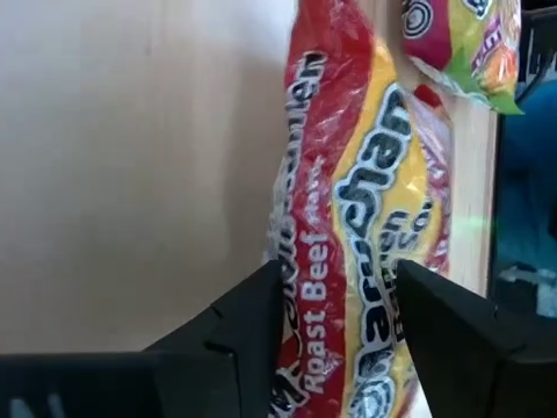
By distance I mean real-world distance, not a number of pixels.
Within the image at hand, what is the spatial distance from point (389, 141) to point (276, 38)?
61mm

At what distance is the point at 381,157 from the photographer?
0.091 m

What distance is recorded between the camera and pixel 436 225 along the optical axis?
10.3 cm

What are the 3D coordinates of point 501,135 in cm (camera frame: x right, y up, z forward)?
(19.1, 6.3, 30.7)

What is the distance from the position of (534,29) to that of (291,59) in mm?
285

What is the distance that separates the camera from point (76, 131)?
8.7 cm

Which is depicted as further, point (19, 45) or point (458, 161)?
point (458, 161)

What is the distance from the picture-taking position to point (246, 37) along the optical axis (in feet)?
0.389

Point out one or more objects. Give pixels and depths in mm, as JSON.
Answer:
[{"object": "red Roast Beef packet", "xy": [338, 267], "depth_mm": 86}]

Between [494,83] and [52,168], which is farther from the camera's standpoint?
[494,83]

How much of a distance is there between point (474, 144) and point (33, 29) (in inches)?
10.56

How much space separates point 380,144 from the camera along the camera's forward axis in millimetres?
91

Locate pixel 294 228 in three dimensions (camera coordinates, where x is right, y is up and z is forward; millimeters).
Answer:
(4, -4, 87)

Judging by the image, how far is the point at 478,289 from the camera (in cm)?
29.3

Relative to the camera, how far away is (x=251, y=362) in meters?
0.065

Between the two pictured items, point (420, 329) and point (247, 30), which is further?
point (247, 30)

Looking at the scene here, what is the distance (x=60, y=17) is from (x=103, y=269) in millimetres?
57

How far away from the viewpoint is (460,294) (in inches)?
3.10
